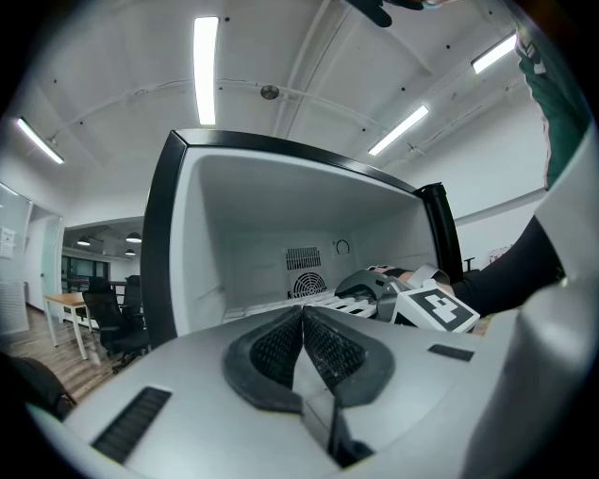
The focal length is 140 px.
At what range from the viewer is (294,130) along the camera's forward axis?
211.8cm

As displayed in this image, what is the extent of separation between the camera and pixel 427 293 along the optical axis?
0.346ft

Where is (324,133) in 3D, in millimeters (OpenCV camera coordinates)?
(466, -2026, 2325)

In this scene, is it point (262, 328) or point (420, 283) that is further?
point (420, 283)

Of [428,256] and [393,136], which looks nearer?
[428,256]

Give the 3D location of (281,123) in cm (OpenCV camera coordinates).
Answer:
(-30.3, -195.5, 200.7)

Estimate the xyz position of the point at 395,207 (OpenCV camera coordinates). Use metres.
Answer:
(0.188, -0.062, 0.244)

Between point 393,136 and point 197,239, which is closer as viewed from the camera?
point 197,239

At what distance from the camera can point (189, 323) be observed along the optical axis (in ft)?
0.206

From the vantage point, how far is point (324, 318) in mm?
85

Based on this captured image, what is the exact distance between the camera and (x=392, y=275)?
162mm

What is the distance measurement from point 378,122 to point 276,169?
10.249 ft

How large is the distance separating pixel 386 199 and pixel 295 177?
163mm

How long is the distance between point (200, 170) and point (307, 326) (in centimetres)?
14.6

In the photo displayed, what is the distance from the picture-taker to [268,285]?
0.279m

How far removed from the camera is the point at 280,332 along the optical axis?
7.8 centimetres

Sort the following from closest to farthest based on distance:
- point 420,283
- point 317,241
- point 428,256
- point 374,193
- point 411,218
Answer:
point 420,283, point 374,193, point 428,256, point 411,218, point 317,241

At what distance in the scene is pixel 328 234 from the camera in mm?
367

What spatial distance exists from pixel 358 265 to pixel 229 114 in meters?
2.801

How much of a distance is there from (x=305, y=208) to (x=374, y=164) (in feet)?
12.489

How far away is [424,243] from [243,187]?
1.068 feet

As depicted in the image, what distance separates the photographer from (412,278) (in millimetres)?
143

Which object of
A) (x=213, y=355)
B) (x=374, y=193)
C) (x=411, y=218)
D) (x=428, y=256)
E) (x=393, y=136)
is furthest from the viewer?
(x=393, y=136)
